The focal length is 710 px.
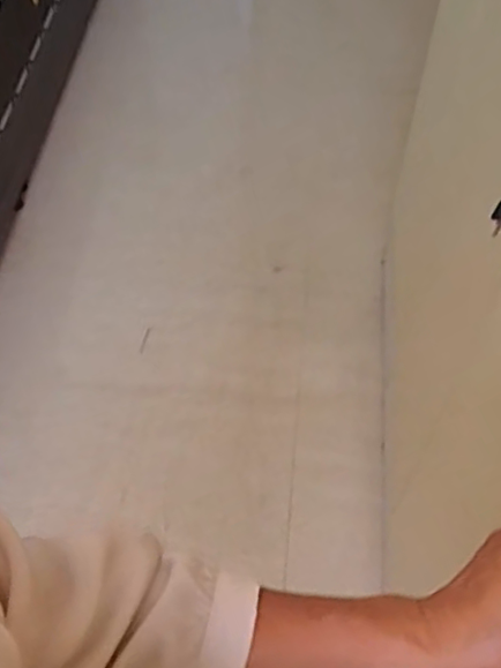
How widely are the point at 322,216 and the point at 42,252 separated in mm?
763

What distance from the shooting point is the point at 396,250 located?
1.723m

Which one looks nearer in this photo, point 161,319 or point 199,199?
point 161,319

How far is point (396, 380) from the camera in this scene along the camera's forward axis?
63.47 inches

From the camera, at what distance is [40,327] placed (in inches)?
70.51

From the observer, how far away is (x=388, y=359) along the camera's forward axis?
164.0cm

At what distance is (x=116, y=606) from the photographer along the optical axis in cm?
35.2

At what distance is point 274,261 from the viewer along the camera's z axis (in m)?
1.813

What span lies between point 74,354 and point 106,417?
7.06 inches

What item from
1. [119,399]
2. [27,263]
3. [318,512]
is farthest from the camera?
[27,263]

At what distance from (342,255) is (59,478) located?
2.851 feet

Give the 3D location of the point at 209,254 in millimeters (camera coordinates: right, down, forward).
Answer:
(-107, -207, 1856)

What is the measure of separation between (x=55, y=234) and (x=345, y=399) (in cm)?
93.9

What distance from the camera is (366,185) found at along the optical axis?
5.918 feet

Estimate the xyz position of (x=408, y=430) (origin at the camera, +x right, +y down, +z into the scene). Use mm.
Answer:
(350, 215, 1555)

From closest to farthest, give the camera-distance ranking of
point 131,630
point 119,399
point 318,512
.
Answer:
point 131,630 < point 318,512 < point 119,399

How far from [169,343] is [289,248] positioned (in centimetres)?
39.6

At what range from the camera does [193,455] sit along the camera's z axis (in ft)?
5.327

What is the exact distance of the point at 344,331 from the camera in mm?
1706

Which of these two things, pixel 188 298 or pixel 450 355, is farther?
pixel 188 298

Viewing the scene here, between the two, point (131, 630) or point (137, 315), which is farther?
point (137, 315)

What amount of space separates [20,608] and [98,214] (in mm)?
1822

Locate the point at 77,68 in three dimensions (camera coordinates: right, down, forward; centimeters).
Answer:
(-53.2, -81.8, 222.7)
